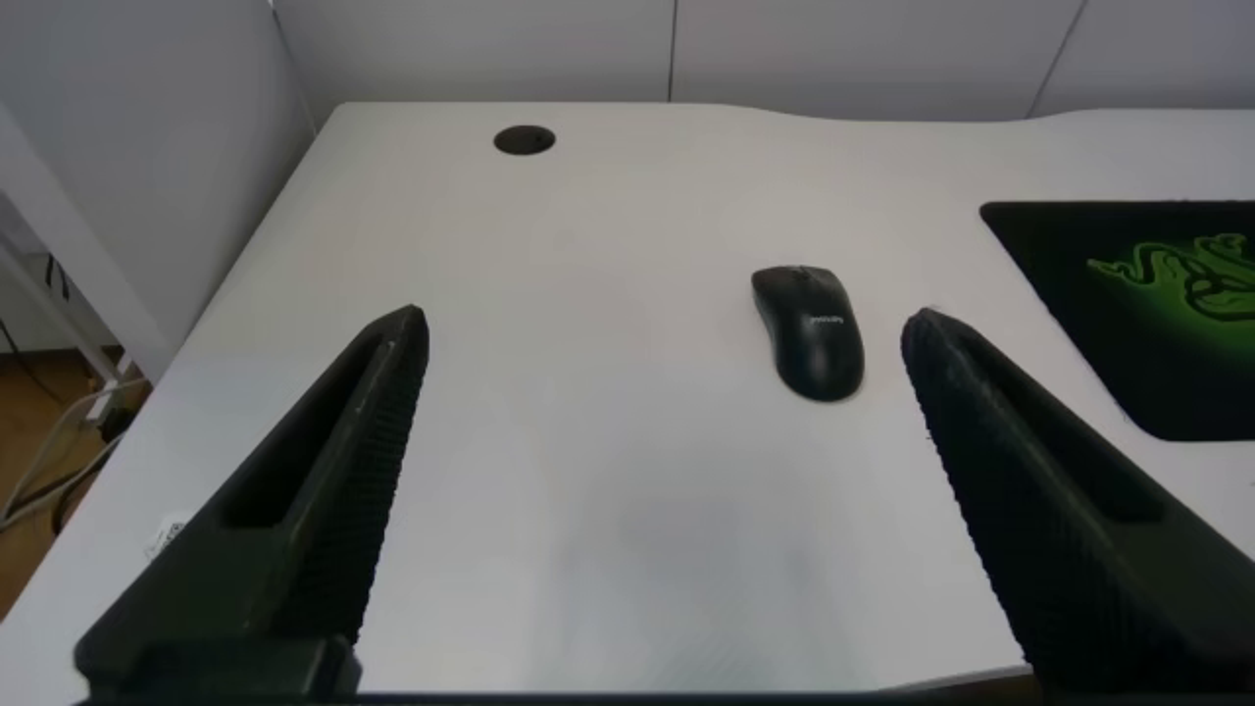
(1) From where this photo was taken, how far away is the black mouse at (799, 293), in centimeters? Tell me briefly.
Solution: The z-distance from the camera to the black mouse at (799, 293) is 40.4 cm.
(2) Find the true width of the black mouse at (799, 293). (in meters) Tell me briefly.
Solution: The black mouse at (799, 293) is approximately 0.051 m in width.
